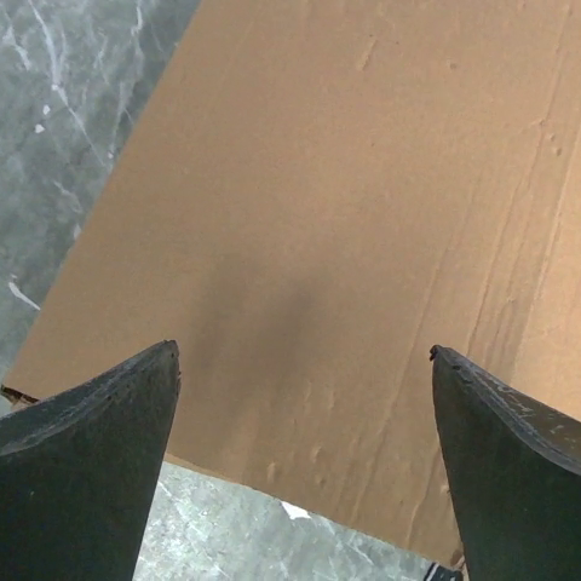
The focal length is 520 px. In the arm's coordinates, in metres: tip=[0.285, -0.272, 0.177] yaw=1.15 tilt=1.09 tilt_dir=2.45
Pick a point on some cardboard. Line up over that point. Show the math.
Cardboard: at (407, 180)
Going straight down, the gripper lands at: (235, 357)
Offset right in the image ≈ 0.069 m
Offset up in the image ≈ 0.079 m
Image right, in the arm's axes = (cos(yaw), sin(yaw)) = (cos(1.15), sin(1.15)) = (0.408, 0.913)
Image up, in the arm's axes = (-sin(yaw), cos(yaw)) = (-0.913, 0.408)
Move = offset right * image right + offset up * image up = 0.069 * (0.408, 0.913) + 0.079 * (-0.913, 0.408) = (-0.044, 0.095) m
Target = tip + move = (0.285, -0.272) + (-0.044, 0.095) = (0.241, -0.177) m
Length of the move = sqrt((-0.044)^2 + 0.095^2) = 0.105 m
Already lined up (within 0.02 m)? 0.105 >= 0.02, so no
